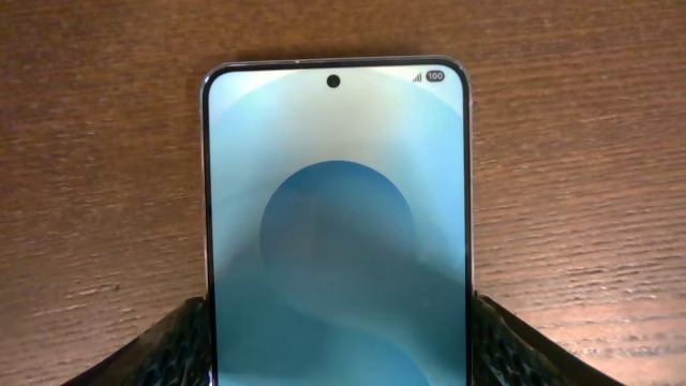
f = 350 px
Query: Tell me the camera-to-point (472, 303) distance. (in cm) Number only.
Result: 9.1
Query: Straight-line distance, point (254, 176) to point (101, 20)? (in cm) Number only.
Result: 6.4
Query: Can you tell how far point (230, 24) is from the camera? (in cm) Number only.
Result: 9.8
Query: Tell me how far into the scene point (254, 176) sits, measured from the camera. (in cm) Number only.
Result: 9.2
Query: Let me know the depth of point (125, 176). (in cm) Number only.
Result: 10.0
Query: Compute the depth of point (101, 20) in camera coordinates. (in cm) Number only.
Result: 9.8
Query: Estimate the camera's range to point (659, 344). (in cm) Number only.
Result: 10.4
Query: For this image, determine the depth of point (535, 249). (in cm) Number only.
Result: 10.3
